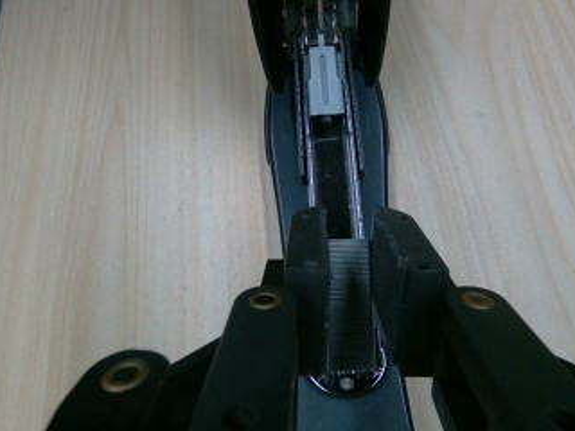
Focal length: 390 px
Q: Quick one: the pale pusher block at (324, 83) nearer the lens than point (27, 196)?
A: yes
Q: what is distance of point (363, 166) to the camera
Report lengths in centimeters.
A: It's about 14.4 centimeters away.
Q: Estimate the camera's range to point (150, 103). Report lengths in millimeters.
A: Somewhere near 197 millimeters.
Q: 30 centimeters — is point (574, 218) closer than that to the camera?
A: yes
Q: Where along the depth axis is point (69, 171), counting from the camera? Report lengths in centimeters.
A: 19.0 centimeters or so.
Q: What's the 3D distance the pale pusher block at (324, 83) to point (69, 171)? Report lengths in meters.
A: It comes to 0.129 meters.
